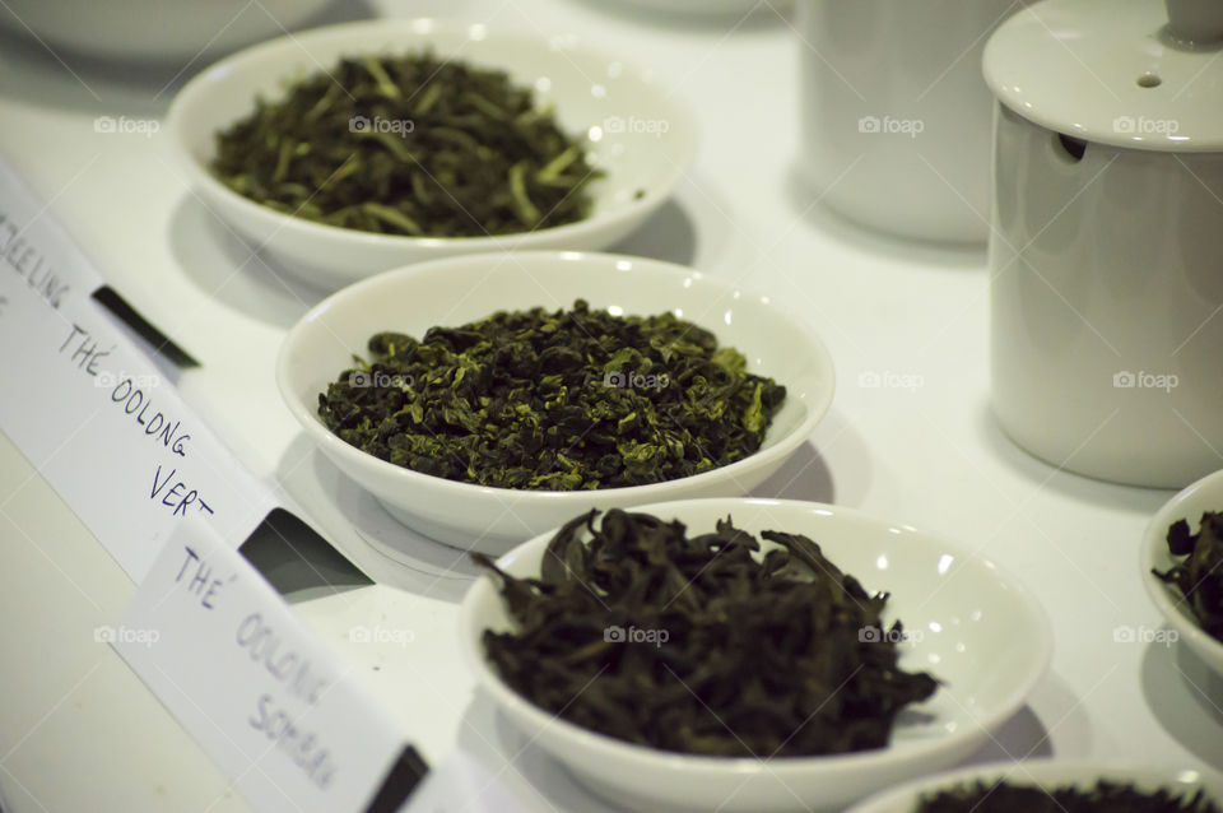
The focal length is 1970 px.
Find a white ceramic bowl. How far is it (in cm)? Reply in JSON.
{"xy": [552, 291], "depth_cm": 45.6}
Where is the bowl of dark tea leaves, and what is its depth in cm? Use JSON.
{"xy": [548, 390], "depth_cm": 41.0}
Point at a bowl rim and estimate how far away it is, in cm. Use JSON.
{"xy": [754, 762], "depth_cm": 32.1}
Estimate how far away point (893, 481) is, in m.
0.42
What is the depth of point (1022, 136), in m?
0.39
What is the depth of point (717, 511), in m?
0.38
